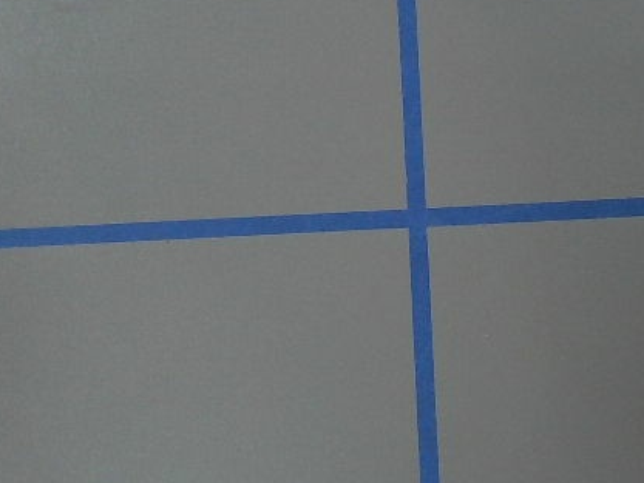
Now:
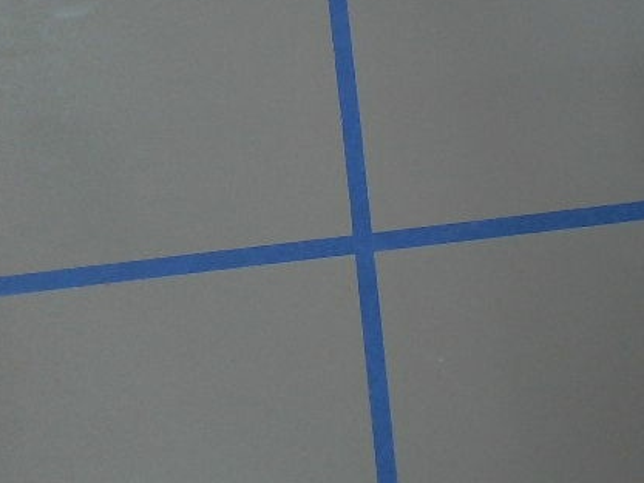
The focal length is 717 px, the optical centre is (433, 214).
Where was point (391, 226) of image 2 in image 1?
[445, 202]
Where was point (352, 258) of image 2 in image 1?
[406, 231]
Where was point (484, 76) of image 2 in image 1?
[546, 60]
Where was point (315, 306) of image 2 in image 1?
[367, 275]
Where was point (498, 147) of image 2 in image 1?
[555, 132]
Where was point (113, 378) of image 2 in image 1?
[169, 332]
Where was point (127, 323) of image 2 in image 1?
[184, 279]
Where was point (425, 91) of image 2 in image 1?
[487, 72]
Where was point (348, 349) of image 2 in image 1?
[396, 319]
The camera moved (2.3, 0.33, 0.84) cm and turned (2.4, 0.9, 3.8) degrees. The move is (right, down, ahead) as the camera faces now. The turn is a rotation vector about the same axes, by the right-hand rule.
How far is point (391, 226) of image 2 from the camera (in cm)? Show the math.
Same point in image 1: (445, 202)
Lens distortion: small
With the camera's turn undone = (445, 202) rotated by (-2.4, -0.9, -3.8) degrees = (434, 232)
Disparity in x = 434 − 391 = 43 px
Pixels from centre = 434 − 433 = 1 px
Depth = (focal length × move right − pixels from centre × move ahead) / disparity = (717 × 2.3 − 1 × 0.84) / 43 = (1649.1 − 0.84) / 43 = 1648.26 / 43 = 38.3 cm
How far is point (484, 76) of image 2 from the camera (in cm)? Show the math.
Same point in image 1: (546, 60)
Lens distortion: small
With the camera's turn undone = (546, 60) rotated by (-2.4, -0.9, -3.8) degrees = (524, 85)
Disparity in x = 524 − 484 = 40 px
Pixels from centre = 524 − 433 = 91 px
Depth = (focal length × move right − pixels from centre × move ahead) / disparity = (717 × 2.3 − 91 × 0.84) / 40 = (1649.1 − 76.44) / 40 = 1572.66 / 40 = 39.3 cm
